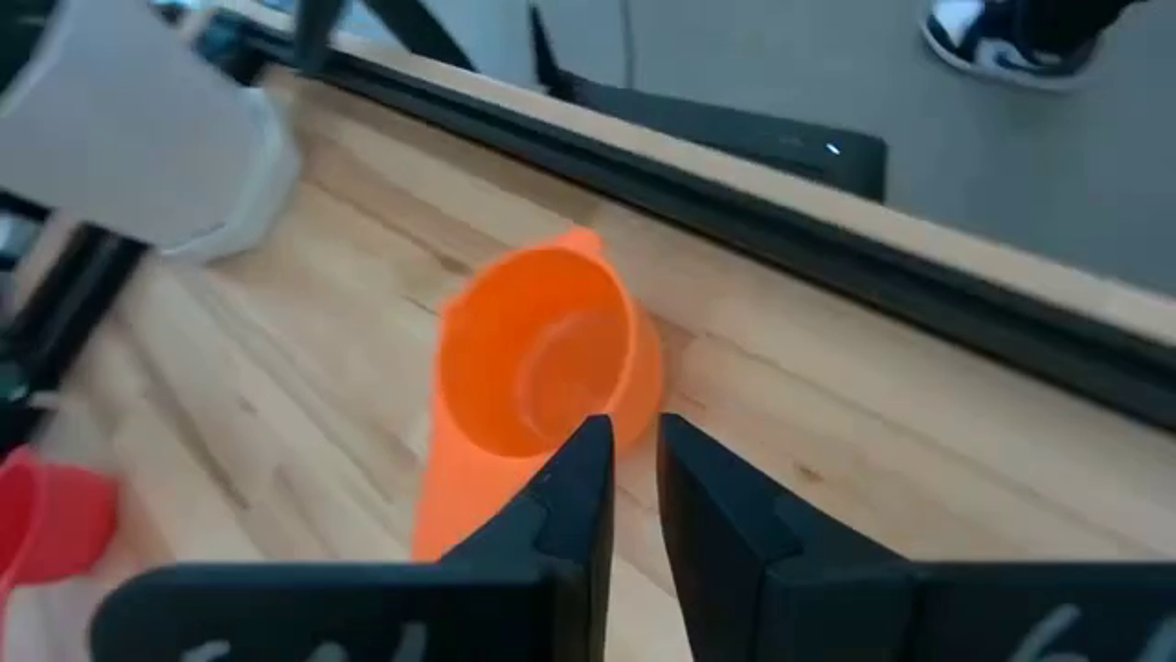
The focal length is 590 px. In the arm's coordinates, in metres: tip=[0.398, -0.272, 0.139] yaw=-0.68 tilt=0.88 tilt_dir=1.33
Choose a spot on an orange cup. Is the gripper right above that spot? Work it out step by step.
Orange cup: at (548, 355)
Where the gripper would land: (775, 511)
Error right in the picture ≈ -0.092 m
Error up in the picture ≈ 0.074 m
Picture right, in the arm's axes = (cos(yaw), sin(yaw)) = (cos(-0.68), sin(-0.68)) = (0.778, -0.629)
Picture up, in the arm's axes = (-sin(yaw), cos(yaw)) = (0.629, 0.778)
Move = error right × picture right + error up × picture up = -0.092 × (0.778, -0.629) + 0.074 × (0.629, 0.778) = (-0.025, 0.115) m
Goal = tip + move = (0.398, -0.272) + (-0.025, 0.115) = (0.373, -0.157) m
Distance to move = √((-0.025)² + 0.115²) = 0.118 m
Lined up (within 0.02 m)? 0.118 ≥ 0.02, so no
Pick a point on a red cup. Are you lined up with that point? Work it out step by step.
Red cup: at (59, 499)
Where the gripper would land: (775, 511)
Error right in the picture ≈ -0.404 m
Error up in the picture ≈ 0.021 m
Picture right, in the arm's axes = (cos(yaw), sin(yaw)) = (cos(-0.68), sin(-0.68)) = (0.778, -0.629)
Picture up, in the arm's axes = (-sin(yaw), cos(yaw)) = (0.629, 0.778)
Move = error right × picture right + error up × picture up = -0.404 × (0.778, -0.629) + 0.021 × (0.629, 0.778) = (-0.301, 0.270) m
Goal = tip + move = (0.398, -0.272) + (-0.301, 0.270) = (0.097, -0.002) m
Distance to move = √((-0.301)² + 0.270²) = 0.404 m
Lined up (within 0.02 m)? 0.404 ≥ 0.02, so no
